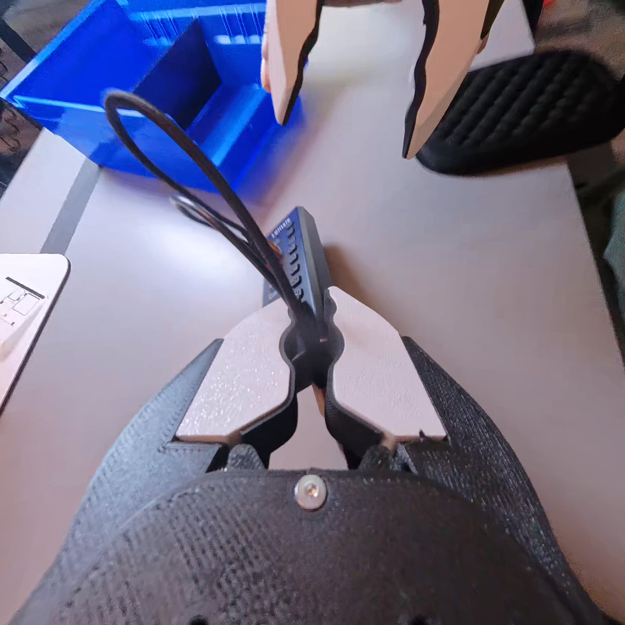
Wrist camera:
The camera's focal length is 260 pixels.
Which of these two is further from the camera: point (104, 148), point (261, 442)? point (104, 148)
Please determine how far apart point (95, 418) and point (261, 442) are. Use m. 0.274
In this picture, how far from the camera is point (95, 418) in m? 0.251
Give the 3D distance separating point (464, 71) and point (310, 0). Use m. 0.082
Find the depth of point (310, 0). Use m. 0.120
